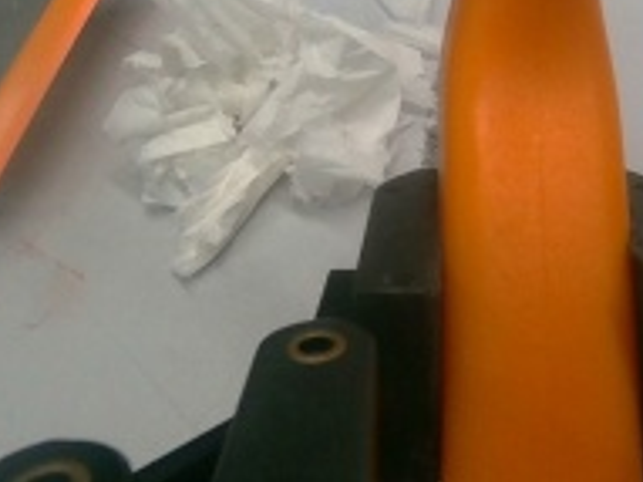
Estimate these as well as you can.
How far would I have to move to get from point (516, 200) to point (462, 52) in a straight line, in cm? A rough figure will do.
2
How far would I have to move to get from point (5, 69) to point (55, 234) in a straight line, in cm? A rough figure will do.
8
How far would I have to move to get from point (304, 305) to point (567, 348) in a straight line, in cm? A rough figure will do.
16
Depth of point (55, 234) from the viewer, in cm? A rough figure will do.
29
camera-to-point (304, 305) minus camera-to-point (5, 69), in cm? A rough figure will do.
-9
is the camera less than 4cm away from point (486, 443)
nope
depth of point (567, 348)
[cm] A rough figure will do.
8
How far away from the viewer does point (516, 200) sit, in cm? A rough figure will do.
8
